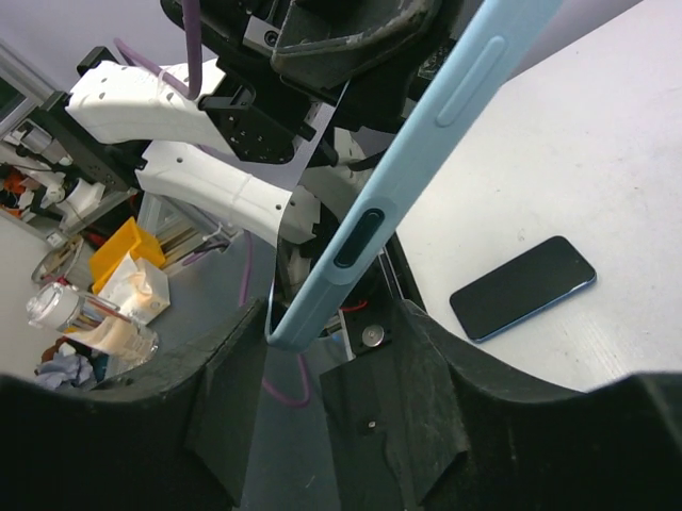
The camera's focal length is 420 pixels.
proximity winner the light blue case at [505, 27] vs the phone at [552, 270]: the light blue case
